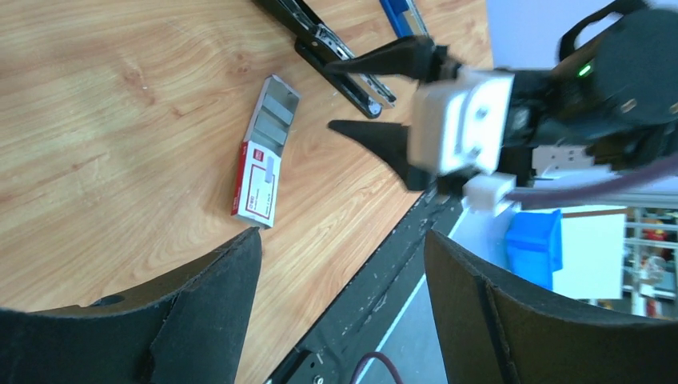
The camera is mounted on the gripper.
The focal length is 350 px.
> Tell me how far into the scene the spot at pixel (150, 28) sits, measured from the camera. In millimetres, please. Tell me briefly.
From where the picture was taken, the spot at pixel (150, 28) is about 244 millimetres away.
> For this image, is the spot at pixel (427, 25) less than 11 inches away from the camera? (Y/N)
N
